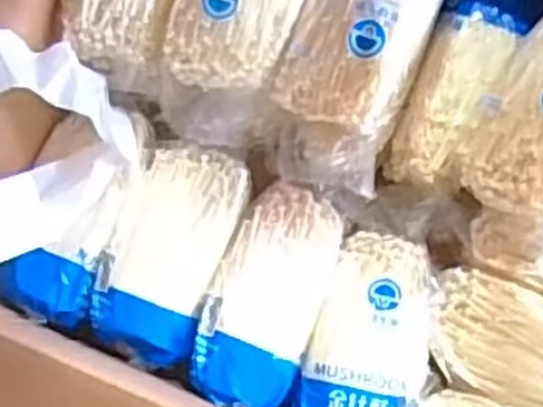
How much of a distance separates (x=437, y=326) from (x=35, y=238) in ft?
0.952

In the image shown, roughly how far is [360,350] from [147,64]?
0.798ft

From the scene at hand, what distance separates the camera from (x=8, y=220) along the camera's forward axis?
62.3 centimetres

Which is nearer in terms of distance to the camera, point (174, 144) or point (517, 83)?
point (517, 83)

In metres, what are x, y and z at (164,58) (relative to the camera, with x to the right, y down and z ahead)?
(-0.071, -0.096, 0.604)

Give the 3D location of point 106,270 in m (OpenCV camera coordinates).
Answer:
(-0.119, 0.049, 0.642)

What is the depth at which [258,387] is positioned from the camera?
61.1cm

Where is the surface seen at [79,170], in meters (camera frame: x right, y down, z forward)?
(-0.139, -0.024, 0.648)

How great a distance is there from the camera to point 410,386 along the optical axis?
0.605 metres

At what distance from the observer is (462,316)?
614mm

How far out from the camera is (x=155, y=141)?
0.664 metres

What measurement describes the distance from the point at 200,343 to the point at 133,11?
9.01 inches

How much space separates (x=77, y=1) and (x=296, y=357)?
0.284m

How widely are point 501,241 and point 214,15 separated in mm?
244

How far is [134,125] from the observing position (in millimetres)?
660

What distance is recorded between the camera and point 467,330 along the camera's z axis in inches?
24.09

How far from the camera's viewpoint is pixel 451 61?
0.637 m

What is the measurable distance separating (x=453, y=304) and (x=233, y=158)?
0.617 feet

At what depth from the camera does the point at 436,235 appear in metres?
0.667
